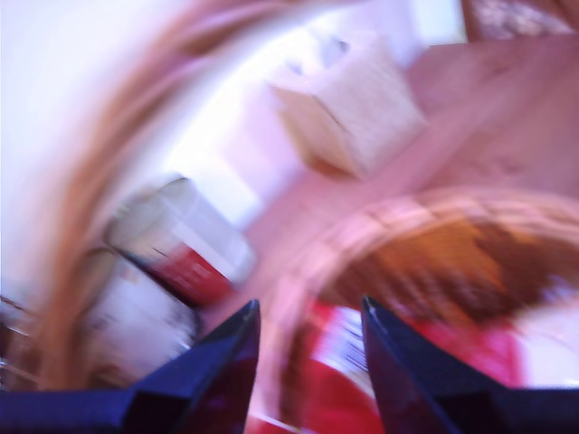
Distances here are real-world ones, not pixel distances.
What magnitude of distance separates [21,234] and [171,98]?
0.656 feet

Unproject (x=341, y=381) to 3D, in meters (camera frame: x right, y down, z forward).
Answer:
(0.018, 0.062, 0.161)

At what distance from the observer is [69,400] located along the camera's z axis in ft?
0.189

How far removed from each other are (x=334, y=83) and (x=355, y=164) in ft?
0.294

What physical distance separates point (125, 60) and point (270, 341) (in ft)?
1.099

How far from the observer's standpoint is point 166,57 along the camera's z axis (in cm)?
42.2

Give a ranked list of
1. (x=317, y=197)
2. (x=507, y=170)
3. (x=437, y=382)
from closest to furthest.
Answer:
(x=437, y=382)
(x=507, y=170)
(x=317, y=197)

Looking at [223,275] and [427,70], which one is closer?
[223,275]

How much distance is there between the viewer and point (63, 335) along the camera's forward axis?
0.341 m

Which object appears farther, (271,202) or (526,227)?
(271,202)

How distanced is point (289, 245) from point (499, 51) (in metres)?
0.339

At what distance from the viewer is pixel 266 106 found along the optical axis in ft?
1.627

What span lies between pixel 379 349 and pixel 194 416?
2.01 inches

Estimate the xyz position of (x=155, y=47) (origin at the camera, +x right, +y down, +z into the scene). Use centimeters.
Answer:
(-14.2, -17.6, 41.4)

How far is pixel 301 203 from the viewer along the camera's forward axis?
494 mm

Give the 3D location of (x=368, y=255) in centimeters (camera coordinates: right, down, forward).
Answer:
(3.9, 1.8, 21.7)

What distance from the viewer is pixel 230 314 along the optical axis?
42.5 centimetres

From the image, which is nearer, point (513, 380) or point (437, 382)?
point (437, 382)

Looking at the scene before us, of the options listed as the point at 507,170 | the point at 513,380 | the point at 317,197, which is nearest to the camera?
the point at 513,380

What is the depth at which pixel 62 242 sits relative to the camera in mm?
421

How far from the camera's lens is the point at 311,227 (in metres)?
0.449

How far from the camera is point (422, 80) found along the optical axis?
0.537 metres

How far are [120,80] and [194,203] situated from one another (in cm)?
14.3
